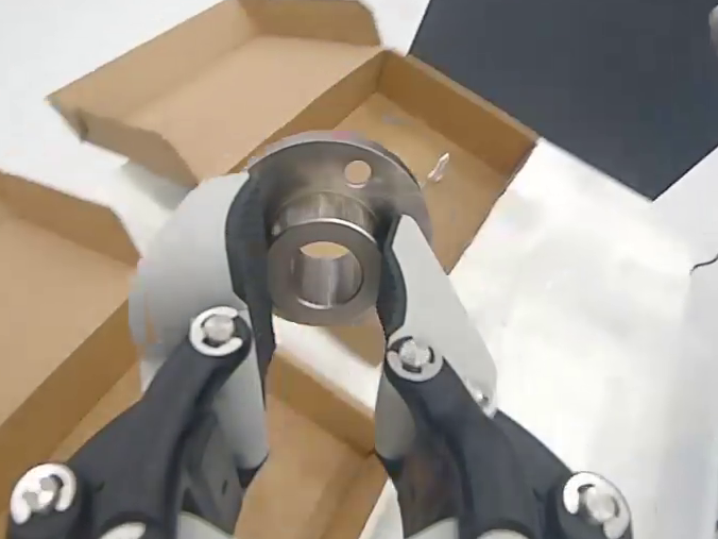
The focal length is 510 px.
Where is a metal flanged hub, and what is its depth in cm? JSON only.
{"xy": [335, 195], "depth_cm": 12.8}
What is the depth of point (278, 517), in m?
0.37
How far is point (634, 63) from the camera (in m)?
1.07
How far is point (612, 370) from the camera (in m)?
0.50
